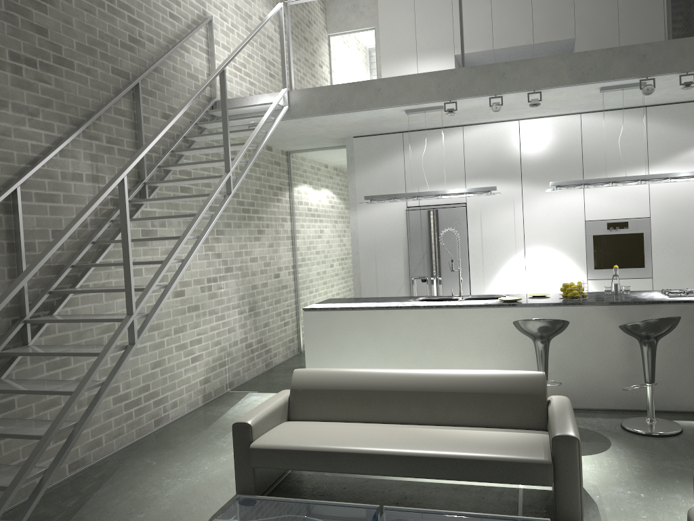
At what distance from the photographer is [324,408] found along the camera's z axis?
14.1 ft

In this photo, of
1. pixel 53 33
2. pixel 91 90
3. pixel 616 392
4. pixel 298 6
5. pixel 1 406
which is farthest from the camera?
pixel 298 6

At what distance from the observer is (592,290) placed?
7137 mm

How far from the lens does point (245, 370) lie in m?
7.29

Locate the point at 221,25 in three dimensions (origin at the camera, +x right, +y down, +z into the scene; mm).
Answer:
(-1474, -2768, 7083)

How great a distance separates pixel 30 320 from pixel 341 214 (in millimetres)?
5159

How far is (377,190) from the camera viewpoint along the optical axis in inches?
308

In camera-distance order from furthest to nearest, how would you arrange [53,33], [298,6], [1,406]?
1. [298,6]
2. [53,33]
3. [1,406]

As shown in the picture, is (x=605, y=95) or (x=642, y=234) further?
(x=642, y=234)

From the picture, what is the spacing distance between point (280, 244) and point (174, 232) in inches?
105

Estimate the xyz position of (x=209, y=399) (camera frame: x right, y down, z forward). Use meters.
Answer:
(-1.48, 1.49, 6.45)

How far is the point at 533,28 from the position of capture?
30.3 ft

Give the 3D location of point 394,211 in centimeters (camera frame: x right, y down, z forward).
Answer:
(62, -64, 777)

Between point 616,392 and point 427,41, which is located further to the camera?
point 427,41

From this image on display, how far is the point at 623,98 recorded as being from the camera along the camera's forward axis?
6.45m

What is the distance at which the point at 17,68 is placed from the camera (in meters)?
4.18

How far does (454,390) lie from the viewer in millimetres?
4055

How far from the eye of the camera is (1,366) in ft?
13.0

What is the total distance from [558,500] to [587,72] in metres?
4.04

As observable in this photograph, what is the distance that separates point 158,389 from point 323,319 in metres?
1.71

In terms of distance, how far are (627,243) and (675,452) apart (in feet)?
10.6

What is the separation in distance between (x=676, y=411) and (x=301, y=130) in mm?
4916
